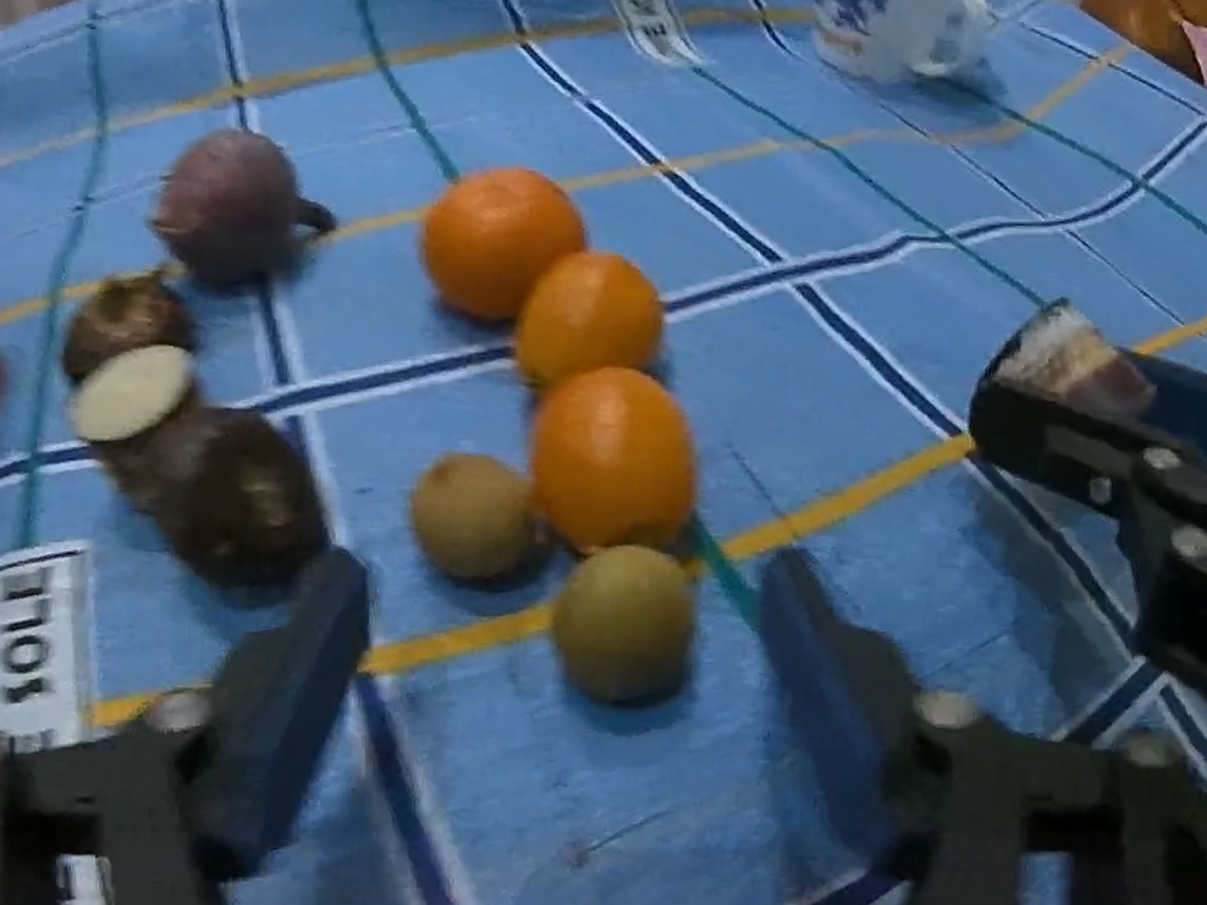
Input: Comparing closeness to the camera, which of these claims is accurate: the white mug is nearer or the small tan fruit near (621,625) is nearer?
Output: the small tan fruit is nearer
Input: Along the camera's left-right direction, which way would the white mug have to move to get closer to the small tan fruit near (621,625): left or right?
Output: left
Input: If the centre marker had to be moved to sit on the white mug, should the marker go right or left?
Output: right
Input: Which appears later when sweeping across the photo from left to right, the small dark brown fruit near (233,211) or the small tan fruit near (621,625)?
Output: the small tan fruit
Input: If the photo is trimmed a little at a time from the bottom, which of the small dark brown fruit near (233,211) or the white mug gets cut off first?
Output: the small dark brown fruit
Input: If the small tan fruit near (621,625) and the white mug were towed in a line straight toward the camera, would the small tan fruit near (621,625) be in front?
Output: yes
